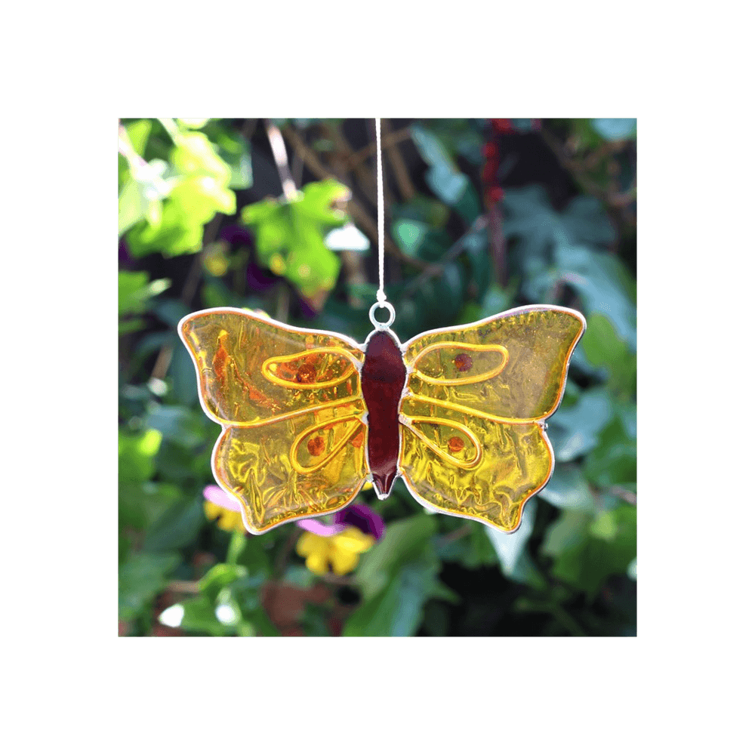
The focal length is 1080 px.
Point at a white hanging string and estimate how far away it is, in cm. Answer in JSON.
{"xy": [380, 217], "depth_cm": 33.2}
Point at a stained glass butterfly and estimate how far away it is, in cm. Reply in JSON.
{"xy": [380, 411], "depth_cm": 32.7}
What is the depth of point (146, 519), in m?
0.454
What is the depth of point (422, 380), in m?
0.328
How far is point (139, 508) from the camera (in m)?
0.452
